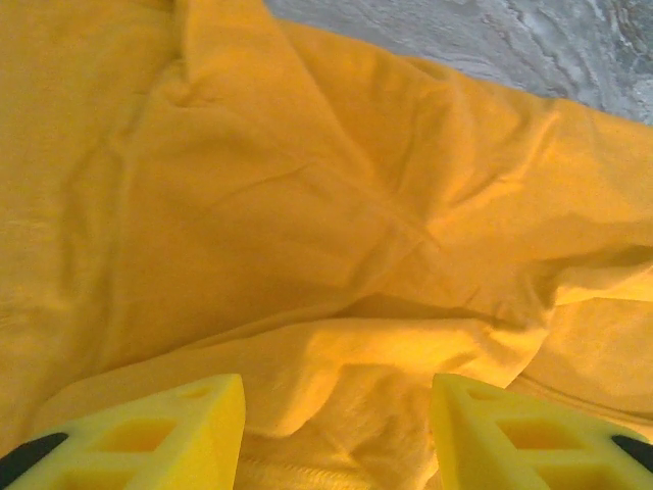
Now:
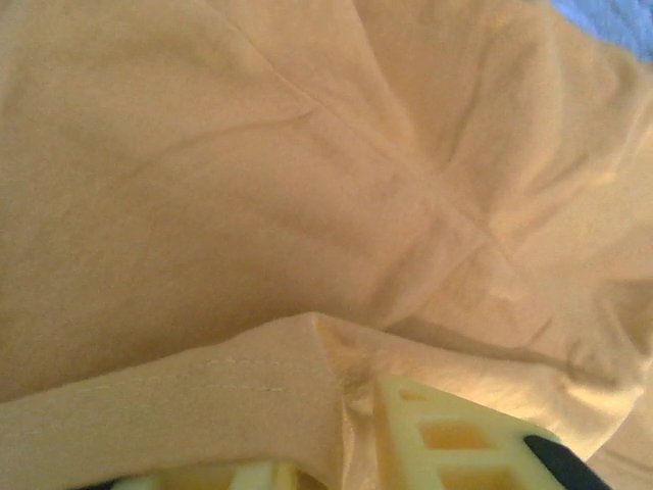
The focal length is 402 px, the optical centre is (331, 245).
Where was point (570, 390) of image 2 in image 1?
[493, 334]
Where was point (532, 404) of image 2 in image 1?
[462, 343]
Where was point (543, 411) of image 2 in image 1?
[470, 348]
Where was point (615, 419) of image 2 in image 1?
[529, 353]
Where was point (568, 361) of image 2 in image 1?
[494, 316]
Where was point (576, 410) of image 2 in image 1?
[495, 347]
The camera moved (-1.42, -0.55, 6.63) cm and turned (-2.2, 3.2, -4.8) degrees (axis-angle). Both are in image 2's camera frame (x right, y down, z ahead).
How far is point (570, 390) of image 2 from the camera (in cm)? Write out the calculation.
Match in image 1: (493, 334)
Lens distortion: small
Corrected for the turn = (493, 334) rotated by (2.2, -3.2, 4.8) degrees = (459, 328)
Disparity in x = 459 - 570 = -111 px
Pixels from centre = 459 - 331 = 128 px
Depth = (focal length · move right - pixels from centre · move ahead) / disparity = (402 · (-1.42) - 128 · 6.63) / (-111) = (-570.84 - 848.64) / (-111) = -1419.48 / (-111) = 12.8 cm
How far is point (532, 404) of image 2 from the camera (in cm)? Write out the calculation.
Match in image 1: (462, 343)
Lens distortion: small
Corrected for the turn = (462, 343) rotated by (2.2, -3.2, 4.8) degrees = (429, 335)
Disparity in x = 429 - 532 = -103 px
Pixels from centre = 429 - 331 = 98 px
Depth = (focal length · move right - pixels from centre · move ahead) / disparity = (402 · (-1.42) - 98 · 6.63) / (-103) = (-570.84 - 649.74) / (-103) = -1220.58 / (-103) = 11.9 cm
